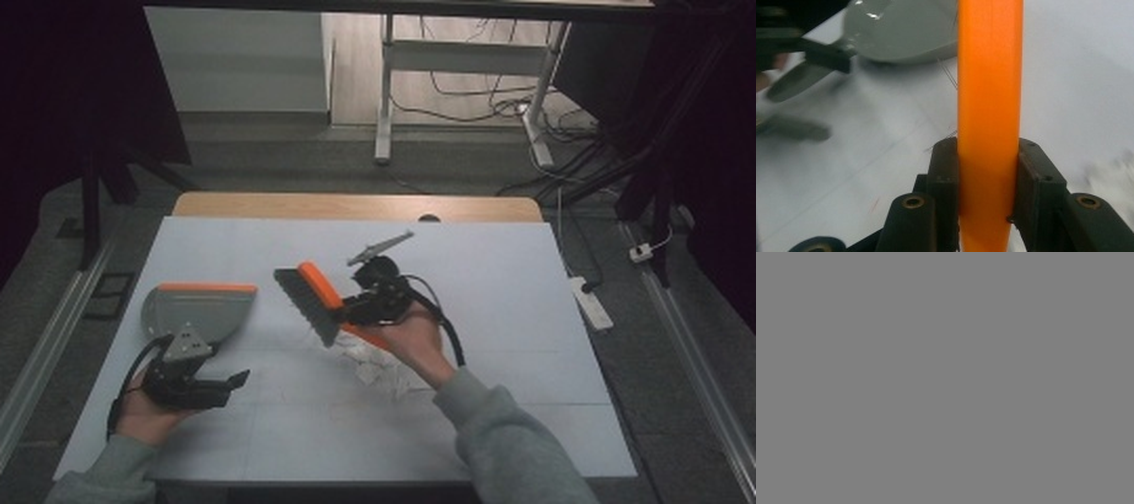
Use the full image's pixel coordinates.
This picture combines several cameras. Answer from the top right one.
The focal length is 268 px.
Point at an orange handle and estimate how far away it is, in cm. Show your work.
Location: (989, 90)
Edge pixels: (957, 144), (1018, 145)
Span in pixels = sqrt((1018 - 957)^2 + (145 - 144)^2) = 61 px
Actual span ≈ 2.1 cm
Depth = focal length * actual span / span in pixels = 268 * 2.1 / 61 = 9.2 cm
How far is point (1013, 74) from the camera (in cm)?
8.7
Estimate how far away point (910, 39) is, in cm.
30.2
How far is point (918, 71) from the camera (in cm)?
27.8
